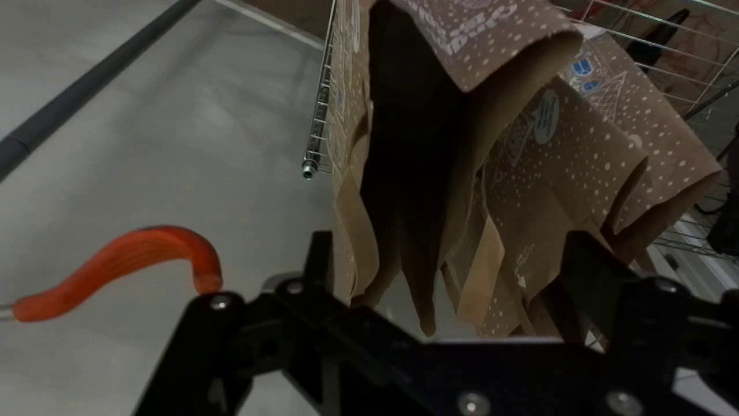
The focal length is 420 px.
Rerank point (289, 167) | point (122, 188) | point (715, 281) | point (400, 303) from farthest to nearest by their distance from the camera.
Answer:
point (715, 281), point (289, 167), point (400, 303), point (122, 188)

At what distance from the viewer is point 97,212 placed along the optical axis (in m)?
0.638

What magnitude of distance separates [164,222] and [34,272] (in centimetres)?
18.0

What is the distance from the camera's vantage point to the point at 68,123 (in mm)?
738

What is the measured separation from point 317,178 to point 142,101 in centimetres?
38.8

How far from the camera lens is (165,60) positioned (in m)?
1.017

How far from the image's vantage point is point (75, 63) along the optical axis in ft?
2.879

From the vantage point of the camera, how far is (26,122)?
49.8cm

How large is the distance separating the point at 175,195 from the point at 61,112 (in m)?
0.217

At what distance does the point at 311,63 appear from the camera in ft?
4.605

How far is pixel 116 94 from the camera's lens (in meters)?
0.848

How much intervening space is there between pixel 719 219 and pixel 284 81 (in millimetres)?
1067

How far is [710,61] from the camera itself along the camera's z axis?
87.2 cm

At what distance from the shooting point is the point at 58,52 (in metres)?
0.880

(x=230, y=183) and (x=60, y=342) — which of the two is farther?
(x=230, y=183)

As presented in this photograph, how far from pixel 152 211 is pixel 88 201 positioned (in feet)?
0.290

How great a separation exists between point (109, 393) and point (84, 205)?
295 millimetres

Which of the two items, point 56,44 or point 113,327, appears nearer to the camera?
point 113,327

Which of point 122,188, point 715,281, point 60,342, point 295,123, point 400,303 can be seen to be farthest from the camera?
point 715,281

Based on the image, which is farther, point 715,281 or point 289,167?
point 715,281

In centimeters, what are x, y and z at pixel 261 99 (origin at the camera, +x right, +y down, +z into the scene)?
(-28.5, -28.4, 108.8)

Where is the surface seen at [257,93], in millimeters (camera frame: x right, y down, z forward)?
(-297, -300, 1098)

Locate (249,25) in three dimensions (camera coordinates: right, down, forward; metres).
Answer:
(-0.402, -0.603, 1.391)
